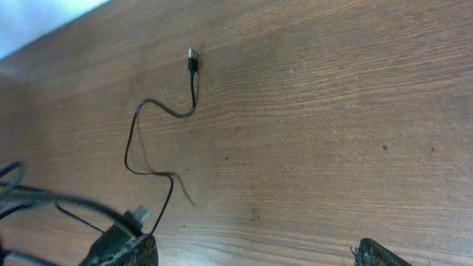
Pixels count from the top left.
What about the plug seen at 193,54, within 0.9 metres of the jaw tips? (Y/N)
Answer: Y.
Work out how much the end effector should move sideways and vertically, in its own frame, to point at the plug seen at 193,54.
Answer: 0.094 metres left; 0.035 metres up.
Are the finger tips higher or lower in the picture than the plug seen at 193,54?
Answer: Lower.
